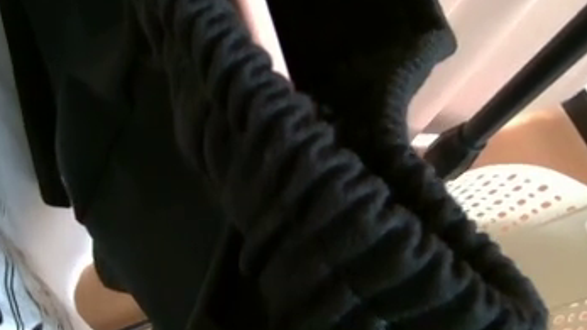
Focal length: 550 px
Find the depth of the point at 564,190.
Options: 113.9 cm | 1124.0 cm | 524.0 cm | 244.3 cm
113.9 cm
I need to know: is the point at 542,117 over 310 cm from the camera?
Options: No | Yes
No
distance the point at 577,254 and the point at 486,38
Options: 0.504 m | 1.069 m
0.504 m
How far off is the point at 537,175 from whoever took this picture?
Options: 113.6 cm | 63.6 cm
113.6 cm
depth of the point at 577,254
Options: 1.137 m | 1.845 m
1.137 m
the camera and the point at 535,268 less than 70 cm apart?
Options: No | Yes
No
